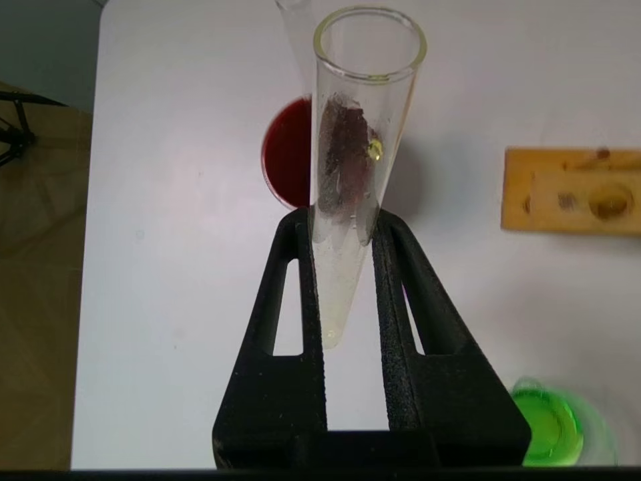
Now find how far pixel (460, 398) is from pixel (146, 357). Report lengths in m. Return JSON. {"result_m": 0.402}
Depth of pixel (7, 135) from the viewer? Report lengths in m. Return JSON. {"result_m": 1.371}
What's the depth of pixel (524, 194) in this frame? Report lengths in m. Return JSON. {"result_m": 0.332}
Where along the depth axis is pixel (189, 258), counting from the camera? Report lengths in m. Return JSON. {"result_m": 0.407}
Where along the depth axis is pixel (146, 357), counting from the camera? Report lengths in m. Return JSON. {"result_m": 0.415}
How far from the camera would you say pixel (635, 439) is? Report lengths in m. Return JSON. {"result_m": 0.322}
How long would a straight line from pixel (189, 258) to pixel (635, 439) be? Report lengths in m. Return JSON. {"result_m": 0.388}
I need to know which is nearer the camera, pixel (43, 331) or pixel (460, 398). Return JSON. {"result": "pixel (460, 398)"}
